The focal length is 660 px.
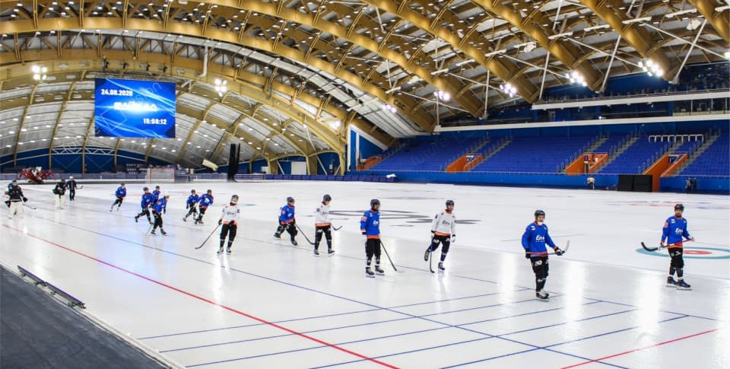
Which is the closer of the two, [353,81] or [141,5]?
[141,5]

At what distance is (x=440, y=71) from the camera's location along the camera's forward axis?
202ft

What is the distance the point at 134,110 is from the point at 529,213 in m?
35.9

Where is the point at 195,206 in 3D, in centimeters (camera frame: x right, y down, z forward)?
(-635, 82, 2461)

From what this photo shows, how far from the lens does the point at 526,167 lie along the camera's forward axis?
214ft

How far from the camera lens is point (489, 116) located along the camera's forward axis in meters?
74.7

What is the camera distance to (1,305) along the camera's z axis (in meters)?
9.38

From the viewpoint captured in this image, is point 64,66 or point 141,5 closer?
point 141,5

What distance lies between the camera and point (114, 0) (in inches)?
1923

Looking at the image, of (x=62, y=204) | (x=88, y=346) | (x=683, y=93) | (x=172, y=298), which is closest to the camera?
(x=88, y=346)

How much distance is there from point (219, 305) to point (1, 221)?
18606 millimetres

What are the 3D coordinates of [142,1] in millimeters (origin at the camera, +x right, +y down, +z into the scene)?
(-16794, -13780, 49719)

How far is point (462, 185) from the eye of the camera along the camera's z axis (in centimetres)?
6775

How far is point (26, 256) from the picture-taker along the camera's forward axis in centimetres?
1558

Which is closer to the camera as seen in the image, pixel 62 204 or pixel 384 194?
pixel 62 204

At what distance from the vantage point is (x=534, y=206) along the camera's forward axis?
1305 inches

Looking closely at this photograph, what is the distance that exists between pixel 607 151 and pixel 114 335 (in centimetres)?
5970

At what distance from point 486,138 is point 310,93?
70.3ft

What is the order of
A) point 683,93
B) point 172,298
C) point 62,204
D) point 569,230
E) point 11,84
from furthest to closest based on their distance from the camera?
point 11,84, point 683,93, point 62,204, point 569,230, point 172,298

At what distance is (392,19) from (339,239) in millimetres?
40715

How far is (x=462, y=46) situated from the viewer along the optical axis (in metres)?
54.8

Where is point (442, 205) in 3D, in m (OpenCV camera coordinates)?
(4.06, 1.08, 34.66)

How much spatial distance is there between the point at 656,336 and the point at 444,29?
4676cm
